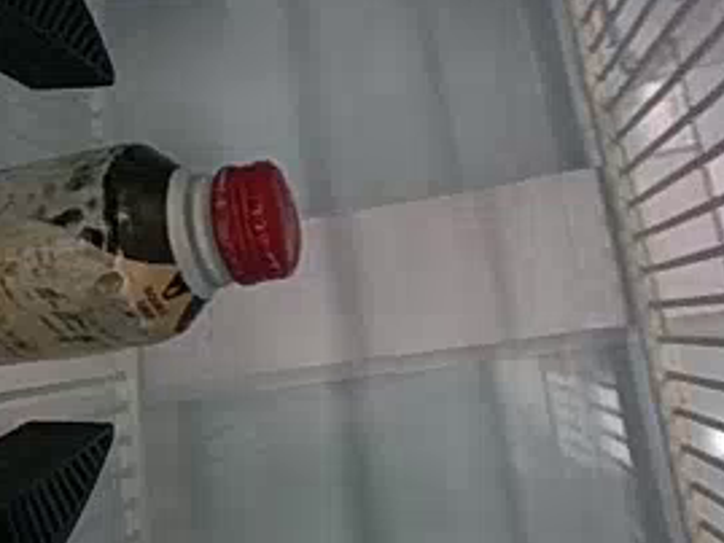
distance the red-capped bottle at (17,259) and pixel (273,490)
22.0 centimetres
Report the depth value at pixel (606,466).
31.6 centimetres
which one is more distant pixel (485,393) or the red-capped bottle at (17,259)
pixel (485,393)
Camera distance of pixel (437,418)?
32.9 centimetres
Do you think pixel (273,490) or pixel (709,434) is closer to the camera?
pixel (709,434)
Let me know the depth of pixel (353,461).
33.3 centimetres
